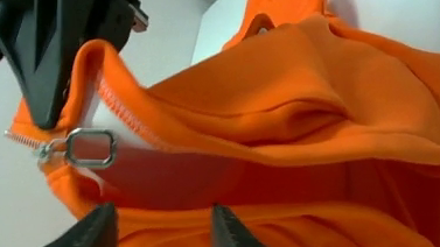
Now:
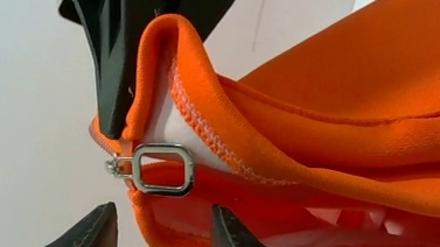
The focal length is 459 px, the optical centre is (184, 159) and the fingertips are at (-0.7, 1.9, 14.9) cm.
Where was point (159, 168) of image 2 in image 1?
[90, 146]
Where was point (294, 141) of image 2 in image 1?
[190, 122]
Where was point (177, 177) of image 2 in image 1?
[104, 153]
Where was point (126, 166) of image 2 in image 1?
[60, 146]
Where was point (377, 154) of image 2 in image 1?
[235, 133]
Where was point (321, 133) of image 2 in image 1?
[205, 118]
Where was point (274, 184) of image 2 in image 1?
[180, 152]
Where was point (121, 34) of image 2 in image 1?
[54, 53]
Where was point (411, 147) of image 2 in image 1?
[254, 129]
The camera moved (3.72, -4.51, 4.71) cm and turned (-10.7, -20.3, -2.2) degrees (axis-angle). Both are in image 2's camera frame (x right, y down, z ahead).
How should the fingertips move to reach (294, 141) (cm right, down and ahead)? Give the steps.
Match in image 1: (190, 122)
Lens distortion: small
With the camera's turn undone = (190, 122) rotated by (10.7, 20.3, 2.2) degrees = (368, 30)
Parallax in y = 30 − 141 = -111 px
Pixels from centre = 30 − 159 = -129 px
Depth = (focal length × move down − pixels from centre × move ahead) ÷ parallax = (459 × (-4.51) − (-129) × 4.71) ÷ (-111) = (-2070.09 − (-607.59)) ÷ (-111) = -1462.5 ÷ (-111) = 13.2 cm
Right of the camera = (x − centre x) × depth ÷ focal length = (294 − 184) × 13.2 ÷ 459 = 3.2 cm
Down from the camera = (y − centre y) × depth ÷ focal length = (141 − 159) × 13.2 ÷ 459 = -0.5 cm
Offset = (right, down, depth) − fingertips = (3.2, -0.5, 13.2) − (-0.7, 1.9, 14.9) = (3.9, -2.4, -1.7) cm
Is that point where the fingertips would close? no
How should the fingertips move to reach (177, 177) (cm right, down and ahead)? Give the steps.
Match in image 1: (104, 153)
Lens distortion: small
With the camera's turn undone = (104, 153) rotated by (10.7, 20.3, 2.2) degrees = (271, 65)
Parallax in y = 65 − 177 = -112 px
Pixels from centre = 65 − 159 = -94 px
Depth = (focal length × move down − pixels from centre × move ahead) ÷ parallax = (459 × (-4.51) − (-94) × 4.71) ÷ (-112) = (-2070.09 − (-442.74)) ÷ (-112) = -1627.35 ÷ (-112) = 14.5 cm
Right of the camera = (x − centre x) × depth ÷ focal length = (177 − 184) × 14.5 ÷ 459 = -0.2 cm
Down from the camera = (y − centre y) × depth ÷ focal length = (177 − 159) × 14.5 ÷ 459 = 0.6 cm
Offset = (right, down, depth) − fingertips = (-0.2, 0.6, 14.5) − (-0.7, 1.9, 14.9) = (0.5, -1.3, -0.4) cm
Is that point where the fingertips would close? maybe
